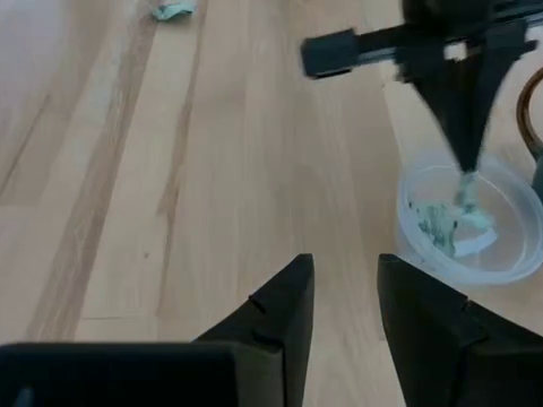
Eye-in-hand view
Identify whichever of point (75, 33) and point (304, 180) lies farther from the camera.
Answer: point (75, 33)
is point (395, 36) further away than 10 centimetres from cam
Reply YES or NO.
Answer: YES
how far apart the bin at pixel (510, 244) and point (395, 36)
Answer: 16.5 centimetres
What depth does the camera see the bin at pixel (510, 244) at?
Answer: 23.9 centimetres
Check which of point (163, 250) and point (324, 384) is farther from the camera.
Answer: point (163, 250)
